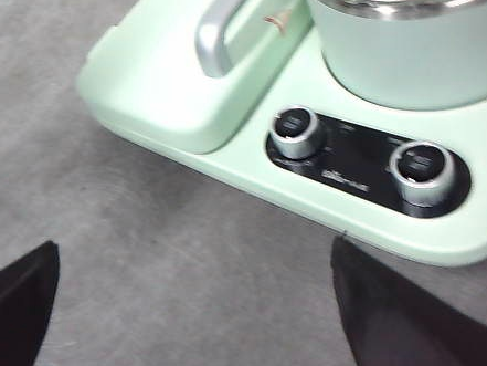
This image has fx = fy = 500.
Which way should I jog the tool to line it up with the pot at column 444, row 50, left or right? right
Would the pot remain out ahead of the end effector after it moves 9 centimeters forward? yep
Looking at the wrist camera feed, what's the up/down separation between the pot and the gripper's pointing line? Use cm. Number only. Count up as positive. 1.5
